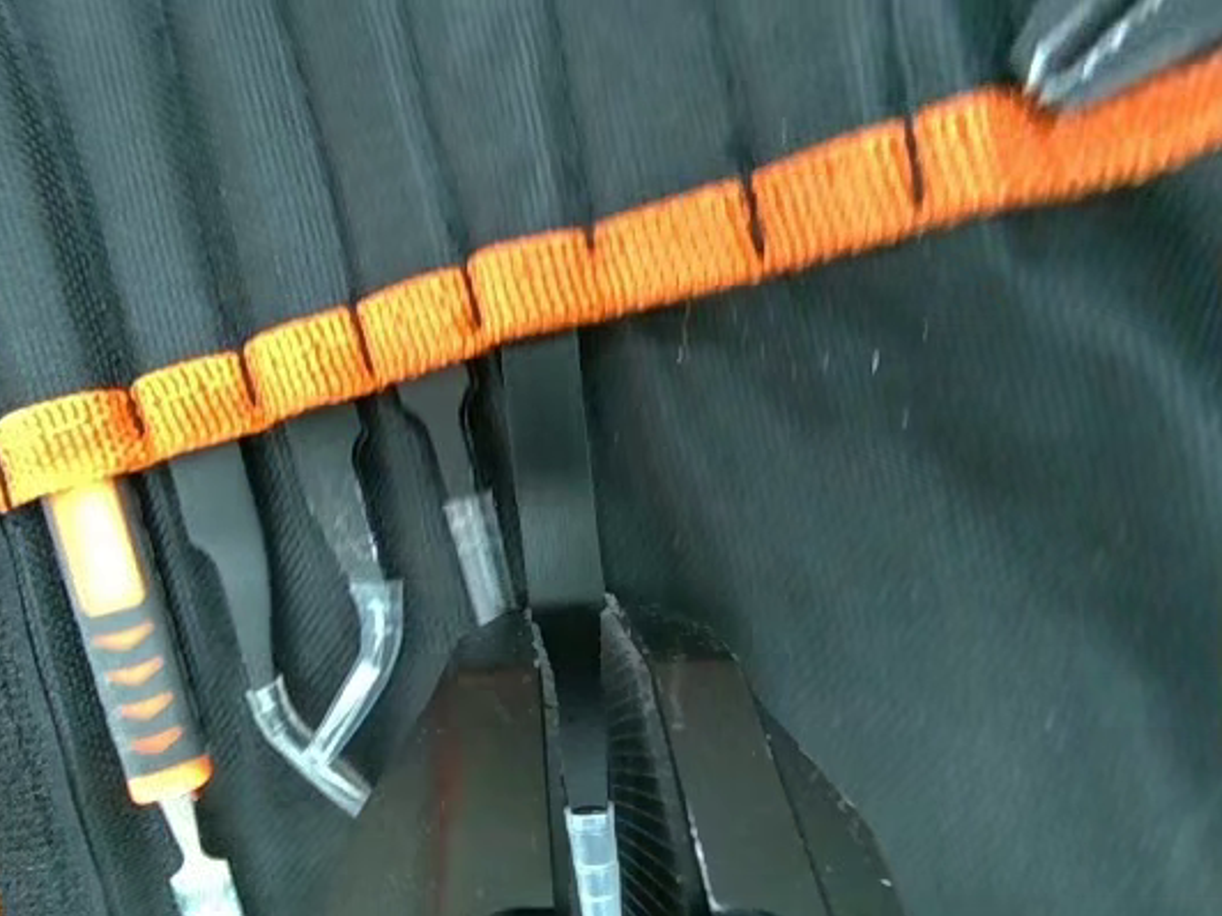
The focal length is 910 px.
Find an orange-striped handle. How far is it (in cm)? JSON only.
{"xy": [93, 518], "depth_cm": 10.2}
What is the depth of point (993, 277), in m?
0.09
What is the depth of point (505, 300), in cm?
9.3
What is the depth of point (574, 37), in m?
0.09
